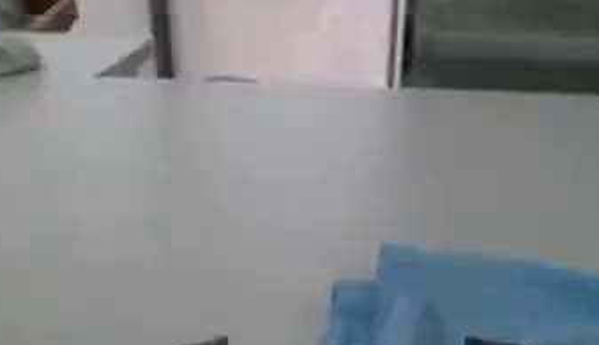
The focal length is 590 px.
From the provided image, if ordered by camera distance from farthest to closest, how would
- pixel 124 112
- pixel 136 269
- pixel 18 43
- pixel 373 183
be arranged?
pixel 18 43
pixel 124 112
pixel 373 183
pixel 136 269

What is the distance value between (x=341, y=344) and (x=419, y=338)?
1.34 inches

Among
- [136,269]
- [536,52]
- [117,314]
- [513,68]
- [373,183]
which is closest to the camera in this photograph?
[117,314]

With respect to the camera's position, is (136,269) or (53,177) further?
(53,177)

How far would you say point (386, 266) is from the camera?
302 mm

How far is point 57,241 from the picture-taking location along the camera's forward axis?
34.5 centimetres

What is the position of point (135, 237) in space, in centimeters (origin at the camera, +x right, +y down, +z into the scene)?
(-9.8, 3.9, 34.8)

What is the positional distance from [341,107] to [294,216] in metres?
0.212

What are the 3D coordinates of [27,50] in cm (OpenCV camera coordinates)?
(-30.8, -13.7, 67.4)

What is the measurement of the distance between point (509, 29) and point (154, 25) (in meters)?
1.086

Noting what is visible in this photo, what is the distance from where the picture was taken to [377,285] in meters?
0.290

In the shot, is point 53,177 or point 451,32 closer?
point 53,177

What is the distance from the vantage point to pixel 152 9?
1.777 meters

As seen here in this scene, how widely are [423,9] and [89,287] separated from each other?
114.7cm

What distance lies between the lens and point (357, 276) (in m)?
0.308

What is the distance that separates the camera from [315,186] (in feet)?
1.331

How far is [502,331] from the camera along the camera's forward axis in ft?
0.866

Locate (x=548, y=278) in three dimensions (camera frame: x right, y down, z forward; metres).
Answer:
(0.127, 0.054, 0.291)

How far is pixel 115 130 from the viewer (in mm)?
508

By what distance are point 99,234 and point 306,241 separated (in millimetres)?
124

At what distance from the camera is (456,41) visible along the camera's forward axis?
43.34 inches

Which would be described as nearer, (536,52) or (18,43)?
(18,43)

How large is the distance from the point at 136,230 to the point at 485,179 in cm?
23.9
